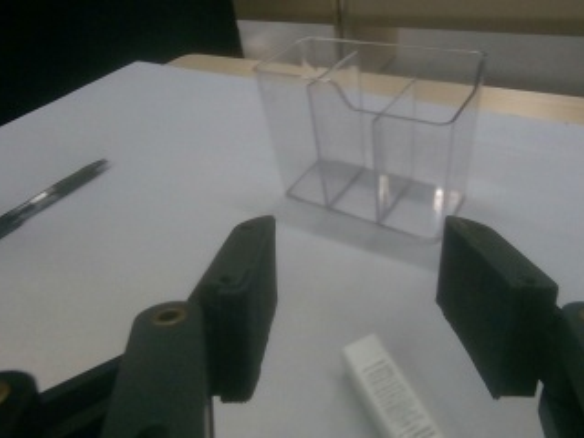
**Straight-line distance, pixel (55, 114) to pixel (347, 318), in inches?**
19.0

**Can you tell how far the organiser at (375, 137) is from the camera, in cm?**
22.6

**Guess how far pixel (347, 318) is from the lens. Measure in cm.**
22.1

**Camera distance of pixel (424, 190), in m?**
0.237

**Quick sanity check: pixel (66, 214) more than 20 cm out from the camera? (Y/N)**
Y

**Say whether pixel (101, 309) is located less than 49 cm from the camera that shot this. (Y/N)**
Y

